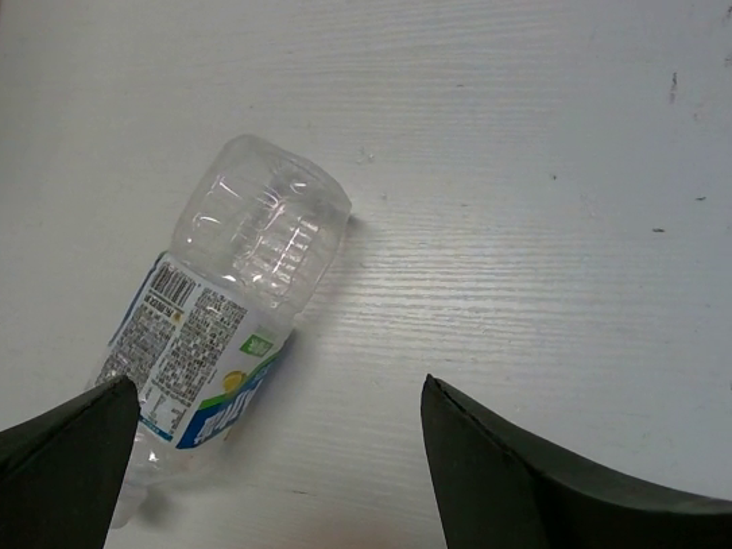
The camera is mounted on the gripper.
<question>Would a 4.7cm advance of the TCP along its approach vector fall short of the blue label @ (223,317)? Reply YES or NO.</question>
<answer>YES</answer>
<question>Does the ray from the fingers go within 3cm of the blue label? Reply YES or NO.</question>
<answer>NO</answer>
